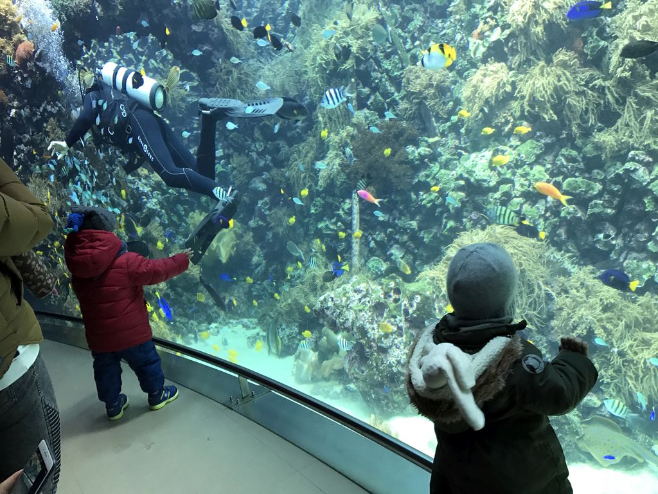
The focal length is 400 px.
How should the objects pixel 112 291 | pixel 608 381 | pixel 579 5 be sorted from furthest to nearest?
pixel 608 381
pixel 579 5
pixel 112 291

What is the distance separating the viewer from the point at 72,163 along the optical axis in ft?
20.4

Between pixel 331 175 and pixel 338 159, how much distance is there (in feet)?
1.00

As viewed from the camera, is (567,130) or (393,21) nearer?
(567,130)

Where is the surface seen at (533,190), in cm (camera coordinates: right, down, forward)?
(292, -81, 563)

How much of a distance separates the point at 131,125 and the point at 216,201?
5.70 ft

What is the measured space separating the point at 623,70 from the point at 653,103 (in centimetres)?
54

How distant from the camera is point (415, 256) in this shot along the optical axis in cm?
655

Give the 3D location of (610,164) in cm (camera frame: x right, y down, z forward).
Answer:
(366, -107, 513)

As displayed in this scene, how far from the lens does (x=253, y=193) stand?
24.9ft

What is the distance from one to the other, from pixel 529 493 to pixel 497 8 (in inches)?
271

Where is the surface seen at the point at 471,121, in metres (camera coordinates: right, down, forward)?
(2.28, -2.02, 6.34)

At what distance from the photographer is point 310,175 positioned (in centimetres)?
725

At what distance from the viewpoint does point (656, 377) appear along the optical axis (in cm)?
468

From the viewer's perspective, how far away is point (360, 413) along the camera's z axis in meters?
6.19

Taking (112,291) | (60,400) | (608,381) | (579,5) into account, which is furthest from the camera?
(608,381)

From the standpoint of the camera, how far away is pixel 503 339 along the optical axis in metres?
0.97

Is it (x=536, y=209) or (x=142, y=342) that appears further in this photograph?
(x=536, y=209)

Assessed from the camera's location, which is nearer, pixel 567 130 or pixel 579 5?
pixel 579 5

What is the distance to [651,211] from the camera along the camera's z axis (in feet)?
15.7

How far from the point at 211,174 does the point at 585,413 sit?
6.24 m

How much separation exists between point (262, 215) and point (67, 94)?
140 inches

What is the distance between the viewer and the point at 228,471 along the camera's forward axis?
2193 millimetres
